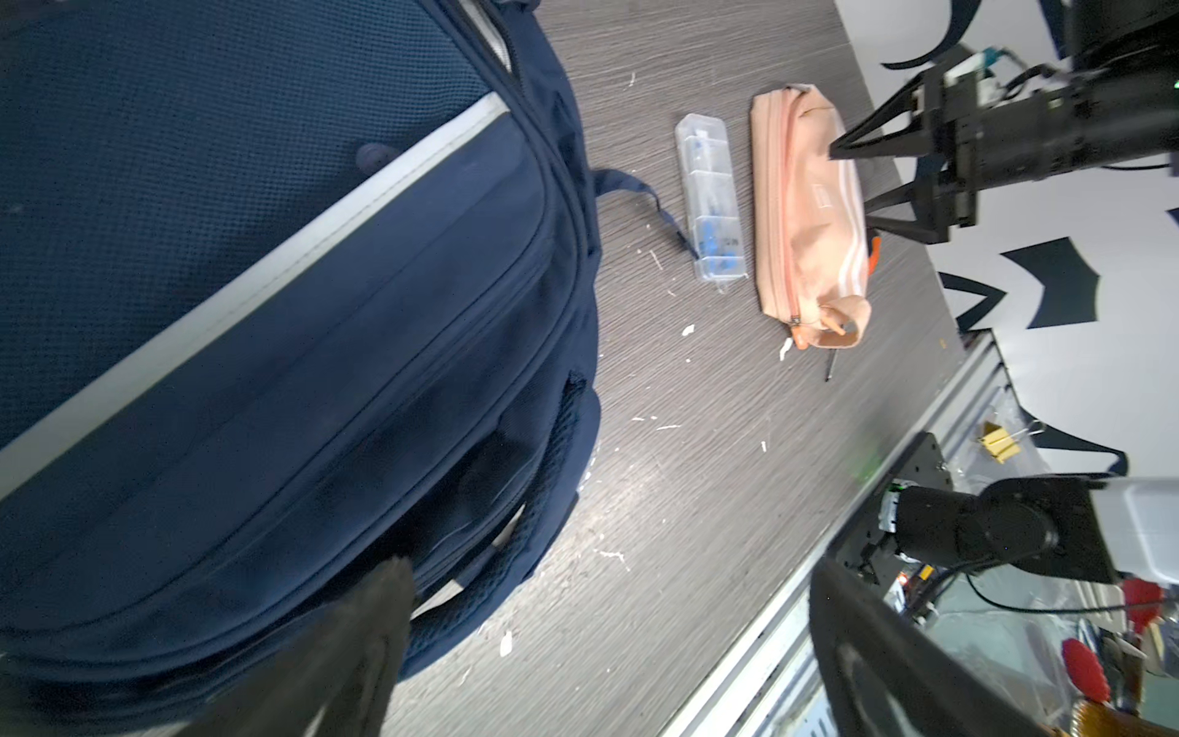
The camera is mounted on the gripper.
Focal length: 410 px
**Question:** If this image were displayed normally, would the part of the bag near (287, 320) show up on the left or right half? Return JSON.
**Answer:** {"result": "left"}

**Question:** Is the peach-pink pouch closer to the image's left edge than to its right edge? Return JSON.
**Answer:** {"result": "no"}

